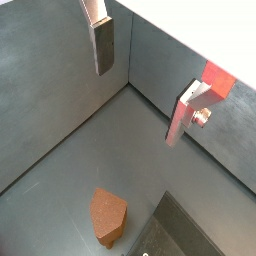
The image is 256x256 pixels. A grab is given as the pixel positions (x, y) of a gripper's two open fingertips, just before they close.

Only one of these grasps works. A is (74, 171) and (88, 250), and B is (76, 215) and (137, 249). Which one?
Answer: B

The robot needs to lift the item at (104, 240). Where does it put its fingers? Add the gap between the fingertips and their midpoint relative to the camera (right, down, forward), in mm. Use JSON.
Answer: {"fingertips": [[87, 236], [133, 207]], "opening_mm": 62, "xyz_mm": [-17, 87, 197]}

